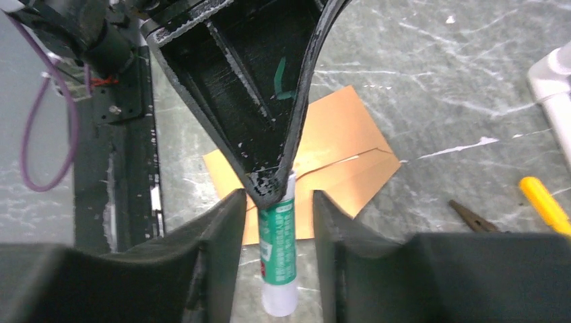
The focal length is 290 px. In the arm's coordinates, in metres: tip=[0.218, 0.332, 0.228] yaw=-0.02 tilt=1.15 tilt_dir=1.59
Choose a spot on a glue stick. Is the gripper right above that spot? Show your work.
Glue stick: at (276, 218)
Going straight down, the gripper lands at: (279, 196)
Offset right in the image ≈ -0.001 m
Offset up in the image ≈ -0.012 m
Image right, in the arm's axes = (cos(yaw), sin(yaw)) = (cos(-0.02), sin(-0.02)) = (1.000, -0.020)
Image up, in the arm's axes = (-sin(yaw), cos(yaw)) = (0.020, 1.000)
Move = offset right × image right + offset up × image up = -0.001 × (1.000, -0.020) + (-0.012) × (0.020, 1.000) = (-0.001, -0.012) m
Goal = tip + move = (0.218, 0.332) + (-0.001, -0.012) = (0.217, 0.320) m
Distance to move = √((-0.001)² + (-0.012)²) = 0.012 m
Lined up (within 0.02 m)? 0.012 < 0.02, so yes
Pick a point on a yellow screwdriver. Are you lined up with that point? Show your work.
Yellow screwdriver: at (546, 205)
Going straight down, the gripper lands at: (279, 196)
Offset right in the image ≈ 0.271 m
Offset up in the image ≈ 0.016 m, after correcting for the viewing angle (in raw pixels, the point is below the landing spot)
Image right, in the arm's axes = (cos(yaw), sin(yaw)) = (cos(-0.02), sin(-0.02)) = (1.000, -0.020)
Image up, in the arm's axes = (-sin(yaw), cos(yaw)) = (0.020, 1.000)
Move = offset right × image right + offset up × image up = 0.271 × (1.000, -0.020) + 0.016 × (0.020, 1.000) = (0.271, 0.011) m
Goal = tip + move = (0.218, 0.332) + (0.271, 0.011) = (0.489, 0.343) m
Distance to move = √(0.271² + 0.011²) = 0.271 m
Lined up (within 0.02 m)? 0.271 ≥ 0.02, so no
